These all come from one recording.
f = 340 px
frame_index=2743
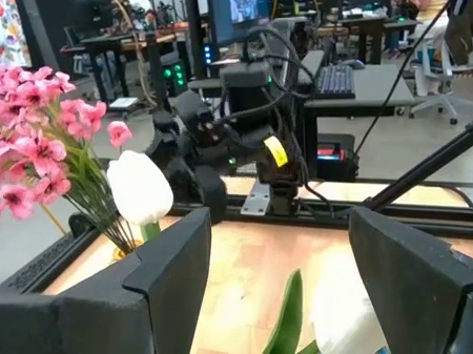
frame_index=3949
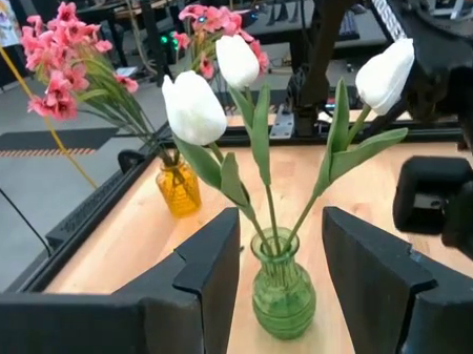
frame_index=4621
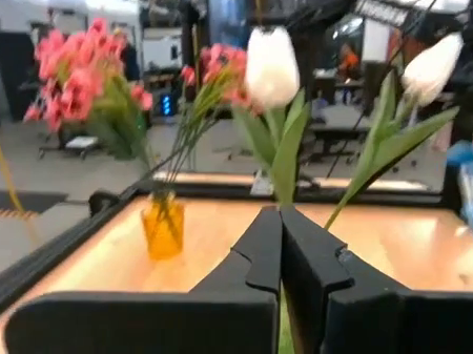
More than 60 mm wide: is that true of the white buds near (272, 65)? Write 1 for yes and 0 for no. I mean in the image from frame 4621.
0
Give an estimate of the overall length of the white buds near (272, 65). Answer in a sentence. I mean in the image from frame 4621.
In the real world, the longest dimension of the white buds near (272, 65) is about 50 mm.
